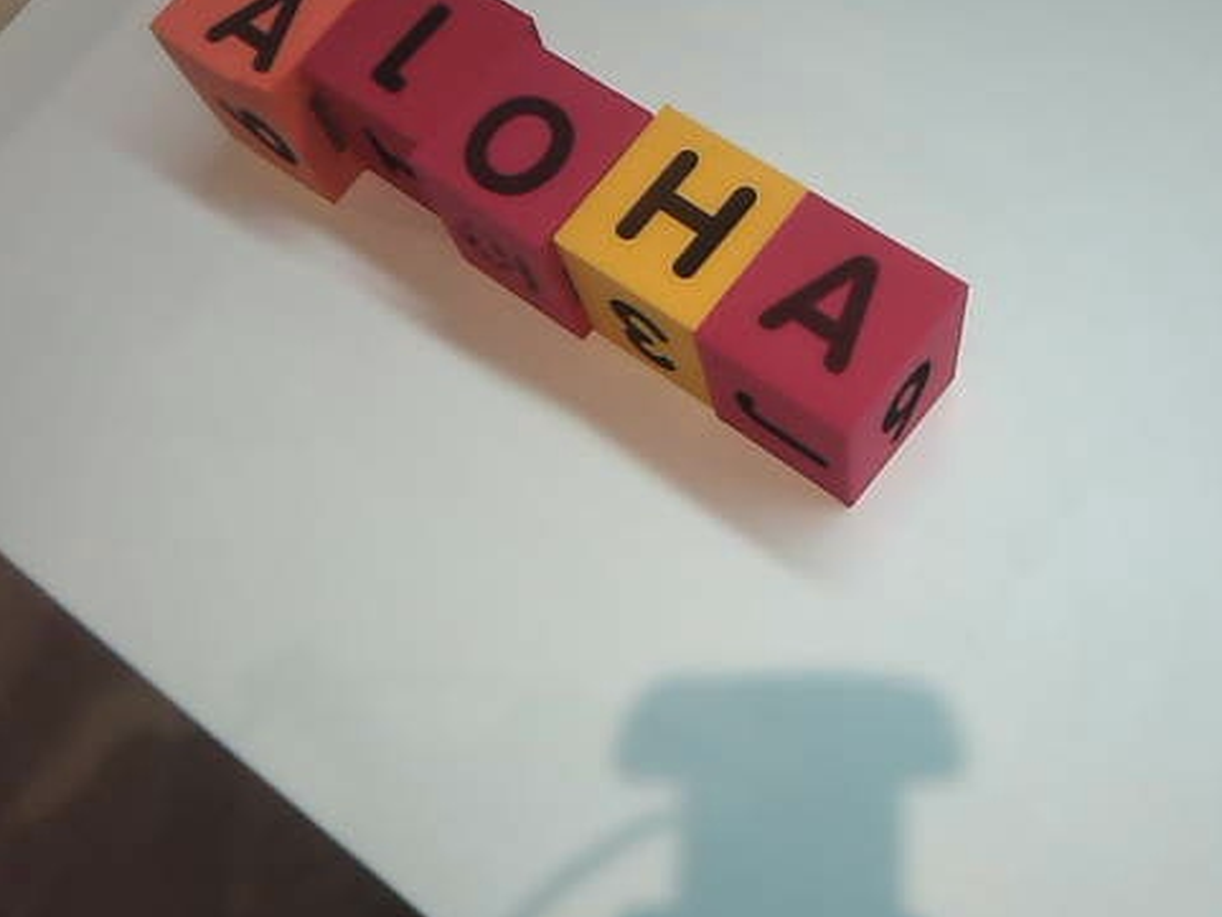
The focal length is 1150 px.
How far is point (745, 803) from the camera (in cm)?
31.2
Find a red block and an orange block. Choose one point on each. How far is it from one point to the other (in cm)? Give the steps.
Red block: at (542, 130), depth ~ 32.3 cm
Orange block: at (237, 41), depth ~ 34.4 cm
Gap in the image plane ~ 9.9 cm
Depth gap = 34.4 - 32.3 = 2.1 cm
Total distance = sqrt(gap in the image plane**2 + depth gap**2) = sqrt(9.9**2 + 2.1**2) = 10.1 cm
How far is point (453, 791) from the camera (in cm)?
32.5
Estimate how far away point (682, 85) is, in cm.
37.9
